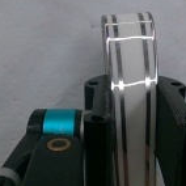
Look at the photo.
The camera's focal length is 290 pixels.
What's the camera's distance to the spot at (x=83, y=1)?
12.1 cm

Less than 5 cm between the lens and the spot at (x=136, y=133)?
no

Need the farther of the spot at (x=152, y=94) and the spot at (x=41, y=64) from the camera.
the spot at (x=41, y=64)

